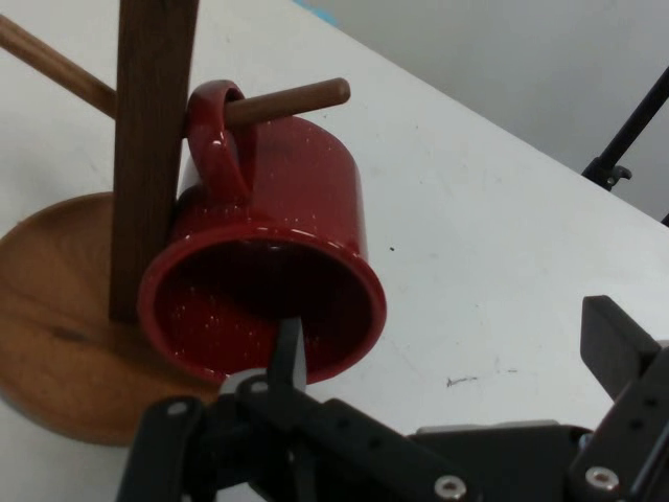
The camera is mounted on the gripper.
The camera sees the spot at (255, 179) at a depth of 24.5 cm.
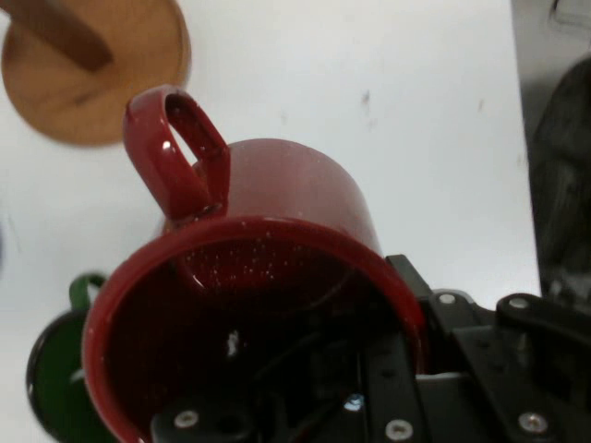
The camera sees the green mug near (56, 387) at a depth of 33.0 cm.
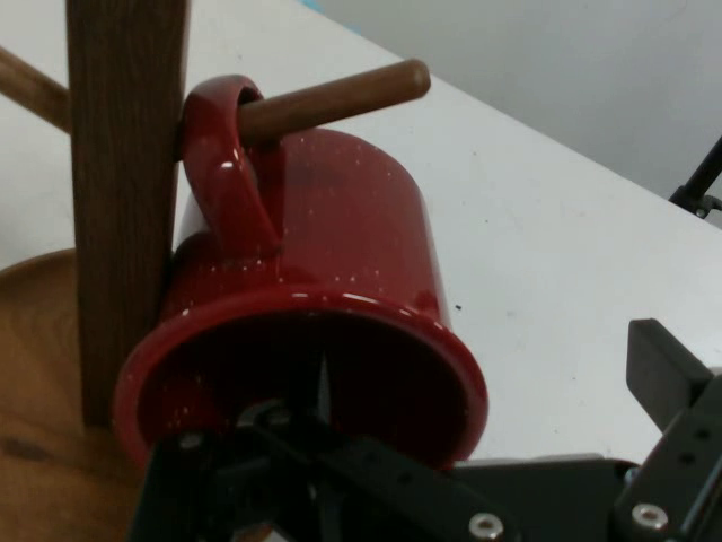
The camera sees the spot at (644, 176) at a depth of 90.6 cm.
